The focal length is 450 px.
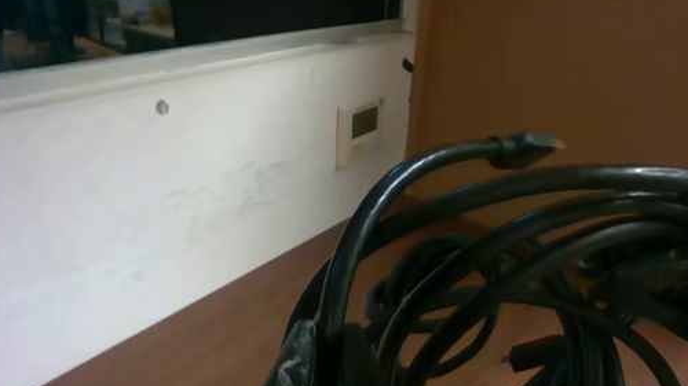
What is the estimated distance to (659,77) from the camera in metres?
0.70

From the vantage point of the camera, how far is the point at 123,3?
550 millimetres

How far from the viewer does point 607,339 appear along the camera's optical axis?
0.15 m

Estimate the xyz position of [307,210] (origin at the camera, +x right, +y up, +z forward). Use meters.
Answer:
(-0.071, -0.035, 0.872)

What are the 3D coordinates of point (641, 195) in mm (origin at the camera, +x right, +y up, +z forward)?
(80, -1, 121)

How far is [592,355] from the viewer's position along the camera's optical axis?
0.490 feet

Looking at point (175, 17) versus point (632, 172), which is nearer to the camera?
point (632, 172)

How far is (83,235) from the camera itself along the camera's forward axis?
0.56 meters

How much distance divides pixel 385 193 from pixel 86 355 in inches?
26.52

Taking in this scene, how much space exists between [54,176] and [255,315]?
35.6 cm

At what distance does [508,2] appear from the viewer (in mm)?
812

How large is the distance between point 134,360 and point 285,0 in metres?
0.60

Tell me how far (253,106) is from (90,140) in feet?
0.80

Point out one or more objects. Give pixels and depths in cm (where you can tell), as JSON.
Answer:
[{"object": "cables", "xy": [500, 271]}, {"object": "white wall", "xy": [102, 216], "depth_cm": 56.9}]

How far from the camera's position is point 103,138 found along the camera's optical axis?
537 mm

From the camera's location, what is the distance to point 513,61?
842 millimetres

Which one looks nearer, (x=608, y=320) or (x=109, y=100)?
(x=608, y=320)

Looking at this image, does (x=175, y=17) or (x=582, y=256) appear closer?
(x=582, y=256)
